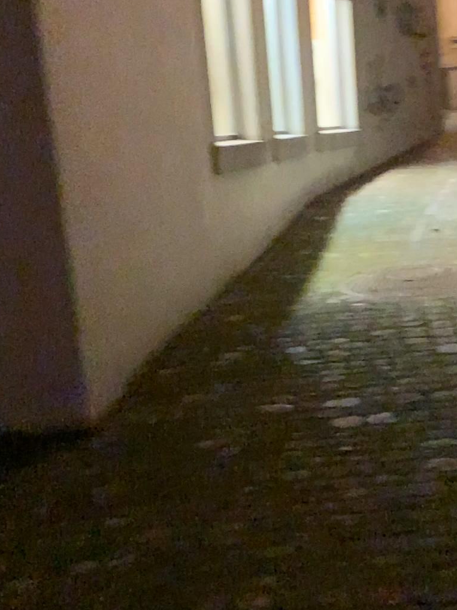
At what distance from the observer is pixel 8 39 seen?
302cm

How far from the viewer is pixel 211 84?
4808 millimetres

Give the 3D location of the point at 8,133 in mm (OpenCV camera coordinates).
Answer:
(-693, -541, 3089)

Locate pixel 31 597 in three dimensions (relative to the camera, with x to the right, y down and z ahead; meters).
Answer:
(-0.46, 0.68, 2.25)

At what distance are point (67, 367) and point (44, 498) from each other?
20.7 inches

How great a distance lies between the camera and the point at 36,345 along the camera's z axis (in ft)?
10.6

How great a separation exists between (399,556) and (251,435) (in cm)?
87

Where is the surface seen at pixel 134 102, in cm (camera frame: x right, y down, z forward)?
(-36, -78, 375)

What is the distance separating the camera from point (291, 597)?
209 cm

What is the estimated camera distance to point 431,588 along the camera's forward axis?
2037mm

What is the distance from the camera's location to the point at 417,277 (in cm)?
450

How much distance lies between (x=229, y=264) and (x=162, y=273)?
1030mm

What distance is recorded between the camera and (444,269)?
4.61 meters

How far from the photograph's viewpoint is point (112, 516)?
2598 millimetres

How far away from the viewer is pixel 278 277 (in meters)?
4.86

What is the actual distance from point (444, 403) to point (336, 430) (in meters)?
0.36
